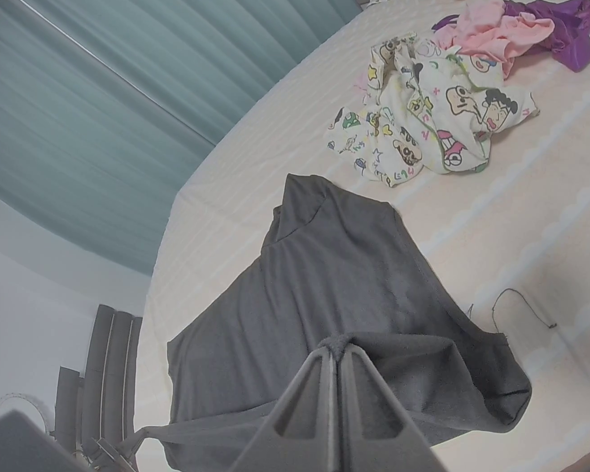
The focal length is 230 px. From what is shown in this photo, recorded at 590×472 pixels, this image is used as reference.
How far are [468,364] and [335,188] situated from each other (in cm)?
27.4

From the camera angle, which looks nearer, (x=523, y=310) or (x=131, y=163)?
(x=523, y=310)

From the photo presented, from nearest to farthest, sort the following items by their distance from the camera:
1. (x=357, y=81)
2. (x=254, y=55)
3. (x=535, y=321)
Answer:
1. (x=535, y=321)
2. (x=357, y=81)
3. (x=254, y=55)

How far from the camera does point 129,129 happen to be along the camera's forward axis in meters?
1.348

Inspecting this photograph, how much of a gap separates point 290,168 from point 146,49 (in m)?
1.401

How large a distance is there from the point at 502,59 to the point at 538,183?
0.186 meters

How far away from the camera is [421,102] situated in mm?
235

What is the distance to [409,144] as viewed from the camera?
0.266m

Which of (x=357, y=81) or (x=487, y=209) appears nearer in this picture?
(x=487, y=209)

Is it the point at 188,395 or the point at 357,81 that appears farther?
the point at 357,81

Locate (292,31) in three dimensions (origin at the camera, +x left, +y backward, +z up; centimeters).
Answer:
(6.0, -111.8, 122.6)

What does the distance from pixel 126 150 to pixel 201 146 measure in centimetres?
56.8

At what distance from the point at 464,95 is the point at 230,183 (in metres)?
0.688

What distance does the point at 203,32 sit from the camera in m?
1.044

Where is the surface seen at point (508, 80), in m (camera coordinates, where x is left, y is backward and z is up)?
(-0.305, -0.210, 0.232)

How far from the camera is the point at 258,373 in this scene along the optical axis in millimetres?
309

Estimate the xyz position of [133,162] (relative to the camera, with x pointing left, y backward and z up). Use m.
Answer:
(1.209, -1.515, 0.520)

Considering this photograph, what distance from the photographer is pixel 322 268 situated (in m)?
0.309

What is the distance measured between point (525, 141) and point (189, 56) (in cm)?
162.0

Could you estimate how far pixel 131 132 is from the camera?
1362mm

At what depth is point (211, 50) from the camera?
3.687 feet

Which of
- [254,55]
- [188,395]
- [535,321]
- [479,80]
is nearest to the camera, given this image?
[535,321]

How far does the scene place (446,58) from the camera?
193 mm
